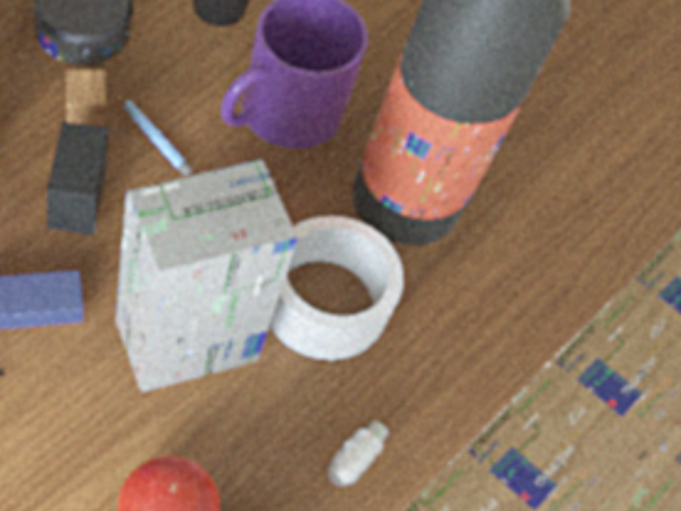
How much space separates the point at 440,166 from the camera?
2.876ft

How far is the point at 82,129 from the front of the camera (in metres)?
0.90

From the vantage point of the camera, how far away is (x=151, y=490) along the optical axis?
2.464 ft

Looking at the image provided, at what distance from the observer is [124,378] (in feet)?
2.80

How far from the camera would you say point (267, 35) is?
0.98 metres

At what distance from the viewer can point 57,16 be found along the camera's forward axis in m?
0.98

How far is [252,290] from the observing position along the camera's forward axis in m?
0.78
